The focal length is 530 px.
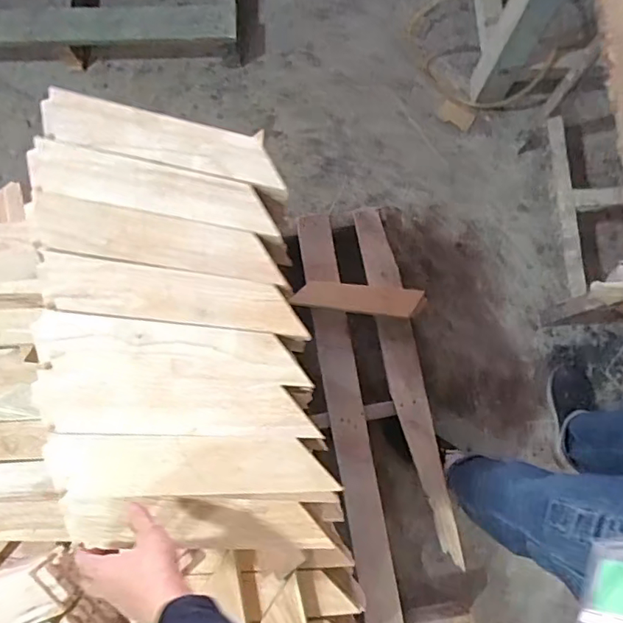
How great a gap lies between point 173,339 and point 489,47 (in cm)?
110.2

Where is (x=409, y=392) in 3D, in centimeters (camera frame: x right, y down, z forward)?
(21.2, 17.5, 115.9)

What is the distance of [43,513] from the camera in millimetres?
822

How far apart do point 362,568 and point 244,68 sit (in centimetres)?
120.7

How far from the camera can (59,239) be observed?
584mm

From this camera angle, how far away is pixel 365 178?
1.34 meters

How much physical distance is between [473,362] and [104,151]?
3.185 feet

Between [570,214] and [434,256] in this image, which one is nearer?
[570,214]

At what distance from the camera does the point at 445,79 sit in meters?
1.38

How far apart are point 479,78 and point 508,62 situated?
111mm

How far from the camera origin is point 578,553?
520mm

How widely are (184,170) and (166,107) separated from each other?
810mm

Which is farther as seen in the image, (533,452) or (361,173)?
(361,173)

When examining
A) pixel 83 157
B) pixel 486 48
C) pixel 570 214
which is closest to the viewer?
pixel 83 157

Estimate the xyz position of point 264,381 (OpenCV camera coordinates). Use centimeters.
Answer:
(-5.0, 7.3, 55.7)

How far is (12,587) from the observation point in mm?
684

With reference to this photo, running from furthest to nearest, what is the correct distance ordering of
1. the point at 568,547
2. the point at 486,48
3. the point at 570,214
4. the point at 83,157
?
the point at 486,48 → the point at 570,214 → the point at 83,157 → the point at 568,547

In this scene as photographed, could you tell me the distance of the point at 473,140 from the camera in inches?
54.10

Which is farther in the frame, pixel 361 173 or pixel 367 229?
pixel 361 173

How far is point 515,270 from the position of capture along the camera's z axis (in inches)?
51.46

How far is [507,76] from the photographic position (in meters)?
1.25

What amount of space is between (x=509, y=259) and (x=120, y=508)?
1.06 meters

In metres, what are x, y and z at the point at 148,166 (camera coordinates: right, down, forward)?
(-0.183, -0.163, 0.599)
